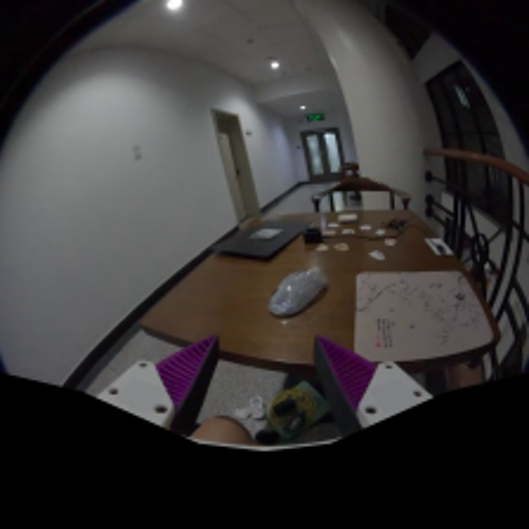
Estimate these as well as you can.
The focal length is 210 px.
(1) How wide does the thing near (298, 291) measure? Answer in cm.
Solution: 4.3
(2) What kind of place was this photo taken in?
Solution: It was taken indoors, in a hallway with white walls and ceiling lights.
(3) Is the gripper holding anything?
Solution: No, its jaws are open and there is nothing between them.
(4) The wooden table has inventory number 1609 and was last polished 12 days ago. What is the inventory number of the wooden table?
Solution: Number 1609
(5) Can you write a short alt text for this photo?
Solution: An open gripper with purple pads faces a wooden table with various items on it in a corridor.
